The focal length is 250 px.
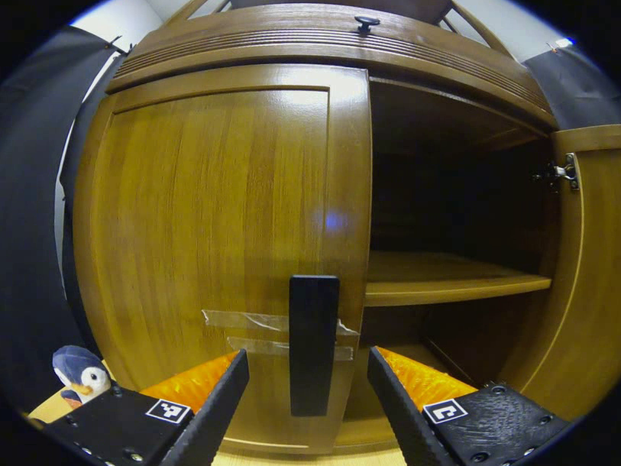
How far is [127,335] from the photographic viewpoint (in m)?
0.171

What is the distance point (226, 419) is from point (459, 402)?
104mm

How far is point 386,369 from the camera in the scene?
0.107 meters

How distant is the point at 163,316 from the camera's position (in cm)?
17.2

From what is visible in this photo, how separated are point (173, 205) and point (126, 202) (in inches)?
1.96

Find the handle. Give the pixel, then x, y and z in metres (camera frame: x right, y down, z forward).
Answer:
[314, 343], at (0.002, 0.084, 0.148)

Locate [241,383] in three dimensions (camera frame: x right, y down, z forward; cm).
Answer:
(-4.2, 10.2, 11.7)

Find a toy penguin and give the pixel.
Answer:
(79,371)

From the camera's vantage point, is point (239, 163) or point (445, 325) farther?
point (445, 325)

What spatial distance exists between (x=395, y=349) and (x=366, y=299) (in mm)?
423

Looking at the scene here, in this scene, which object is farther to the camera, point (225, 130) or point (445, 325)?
point (445, 325)

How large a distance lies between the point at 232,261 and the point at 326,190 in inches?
3.47

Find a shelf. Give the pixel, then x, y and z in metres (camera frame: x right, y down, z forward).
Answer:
[441,286], at (0.111, 0.051, 0.182)

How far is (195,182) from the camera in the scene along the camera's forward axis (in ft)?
0.531

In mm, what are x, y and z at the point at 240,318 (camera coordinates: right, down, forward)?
(-55, 75, 174)

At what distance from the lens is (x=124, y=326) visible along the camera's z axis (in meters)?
0.170

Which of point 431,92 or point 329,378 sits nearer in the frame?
point 329,378

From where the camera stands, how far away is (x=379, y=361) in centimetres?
11.8

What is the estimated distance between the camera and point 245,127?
15.9cm

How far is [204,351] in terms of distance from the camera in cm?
17.7
